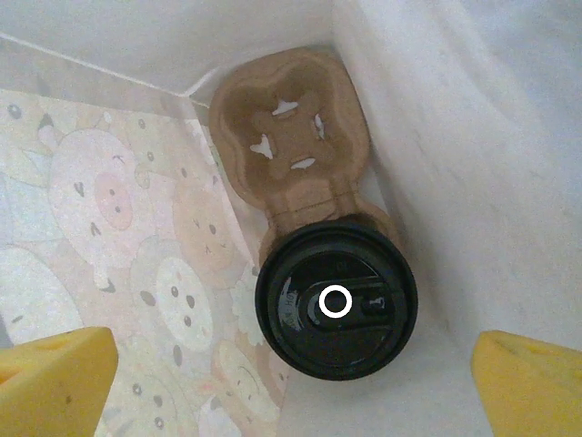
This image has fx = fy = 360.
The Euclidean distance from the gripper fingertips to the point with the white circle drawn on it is 4 inches.
